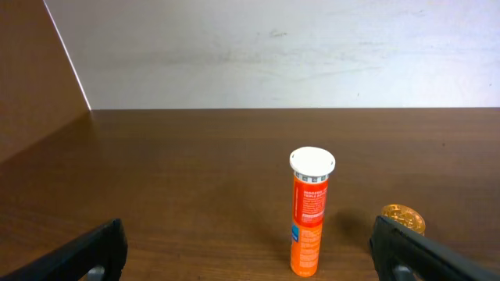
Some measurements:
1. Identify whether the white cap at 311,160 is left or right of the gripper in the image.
right
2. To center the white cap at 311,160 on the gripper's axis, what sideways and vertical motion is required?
right: 45 millimetres; down: 24 millimetres
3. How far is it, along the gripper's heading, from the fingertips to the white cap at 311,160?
~92 millimetres
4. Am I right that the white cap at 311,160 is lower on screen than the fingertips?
no
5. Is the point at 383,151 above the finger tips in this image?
yes
